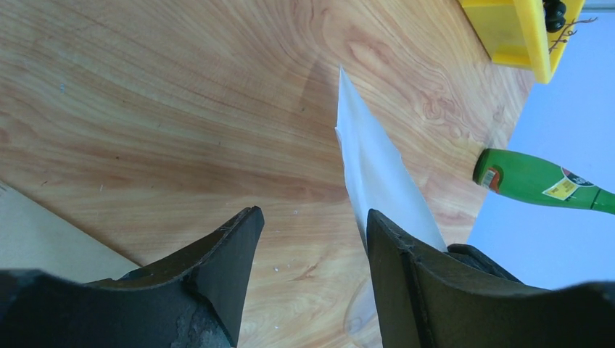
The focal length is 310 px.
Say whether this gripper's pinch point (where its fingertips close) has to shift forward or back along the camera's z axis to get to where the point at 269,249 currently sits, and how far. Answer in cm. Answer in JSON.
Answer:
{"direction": "forward", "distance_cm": 4.2}

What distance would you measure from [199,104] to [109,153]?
0.04m

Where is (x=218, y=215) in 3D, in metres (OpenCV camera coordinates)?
(-0.047, 0.019, 0.155)

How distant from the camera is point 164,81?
0.12 m

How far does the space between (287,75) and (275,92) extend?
1.1cm

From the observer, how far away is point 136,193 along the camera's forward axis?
122 mm

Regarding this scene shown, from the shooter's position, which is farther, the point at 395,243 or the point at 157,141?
the point at 157,141

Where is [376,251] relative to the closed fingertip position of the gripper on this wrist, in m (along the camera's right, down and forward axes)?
(0.026, 0.012, -0.025)

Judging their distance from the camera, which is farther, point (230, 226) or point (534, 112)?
point (534, 112)

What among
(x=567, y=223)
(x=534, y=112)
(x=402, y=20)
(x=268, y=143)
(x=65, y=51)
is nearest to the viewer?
(x=65, y=51)

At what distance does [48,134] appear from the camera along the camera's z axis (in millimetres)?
96

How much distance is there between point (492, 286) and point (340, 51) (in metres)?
0.15

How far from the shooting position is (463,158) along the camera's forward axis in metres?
0.42

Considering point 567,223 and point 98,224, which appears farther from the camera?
point 567,223

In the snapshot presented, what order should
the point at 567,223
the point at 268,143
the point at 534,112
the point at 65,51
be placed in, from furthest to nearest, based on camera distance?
the point at 534,112 → the point at 567,223 → the point at 268,143 → the point at 65,51

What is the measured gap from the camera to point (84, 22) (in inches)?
3.68

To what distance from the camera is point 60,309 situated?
37mm

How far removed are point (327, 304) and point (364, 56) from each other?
0.20 metres

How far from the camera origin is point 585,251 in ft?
1.87

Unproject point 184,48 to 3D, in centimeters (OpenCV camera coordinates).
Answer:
(-4.8, -4.8, 11.7)

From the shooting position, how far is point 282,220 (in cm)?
19.1

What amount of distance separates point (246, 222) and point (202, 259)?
3.8cm

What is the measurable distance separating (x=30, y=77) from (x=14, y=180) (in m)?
0.03

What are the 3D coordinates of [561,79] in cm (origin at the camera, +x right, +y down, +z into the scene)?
(49.5, -19.4, 61.7)

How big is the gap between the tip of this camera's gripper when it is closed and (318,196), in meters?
0.06

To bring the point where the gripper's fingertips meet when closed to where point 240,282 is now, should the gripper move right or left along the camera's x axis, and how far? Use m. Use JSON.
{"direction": "left", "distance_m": 0.025}

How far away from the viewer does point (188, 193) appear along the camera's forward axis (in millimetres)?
139
